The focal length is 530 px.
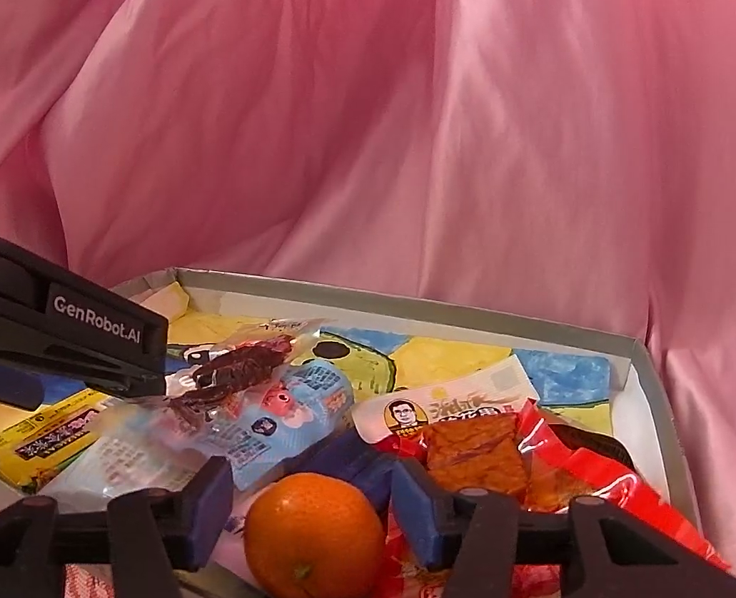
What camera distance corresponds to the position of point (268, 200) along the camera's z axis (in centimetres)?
48.2

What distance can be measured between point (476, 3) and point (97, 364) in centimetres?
30.1

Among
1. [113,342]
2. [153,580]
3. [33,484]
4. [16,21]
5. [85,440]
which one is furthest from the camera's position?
[16,21]

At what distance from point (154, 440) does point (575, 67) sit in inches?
11.76

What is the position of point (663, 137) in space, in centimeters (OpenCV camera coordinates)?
(19.9, -11.0, 30.3)

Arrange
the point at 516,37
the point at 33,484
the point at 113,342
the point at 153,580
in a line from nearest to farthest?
the point at 153,580
the point at 113,342
the point at 33,484
the point at 516,37

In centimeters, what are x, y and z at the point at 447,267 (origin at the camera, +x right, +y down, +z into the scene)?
(5.2, -2.1, 34.7)

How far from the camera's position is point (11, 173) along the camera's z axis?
350mm

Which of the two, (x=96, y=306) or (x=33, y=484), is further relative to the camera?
(x=33, y=484)

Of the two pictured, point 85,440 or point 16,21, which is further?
point 16,21

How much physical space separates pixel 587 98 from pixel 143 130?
1.039 feet

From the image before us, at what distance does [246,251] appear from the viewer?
1.530ft

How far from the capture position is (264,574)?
0.377 feet

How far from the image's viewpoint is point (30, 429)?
208 mm

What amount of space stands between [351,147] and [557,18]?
0.716 feet

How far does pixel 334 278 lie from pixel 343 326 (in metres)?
0.058

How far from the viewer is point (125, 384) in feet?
0.526

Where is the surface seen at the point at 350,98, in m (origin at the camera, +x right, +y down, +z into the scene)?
(-0.013, -0.186, 0.467)

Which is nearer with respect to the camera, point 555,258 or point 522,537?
point 522,537

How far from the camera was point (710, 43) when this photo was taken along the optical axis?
29.4cm

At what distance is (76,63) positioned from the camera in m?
0.379

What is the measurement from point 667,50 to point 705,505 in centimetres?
30.0

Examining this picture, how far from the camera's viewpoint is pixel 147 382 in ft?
0.524
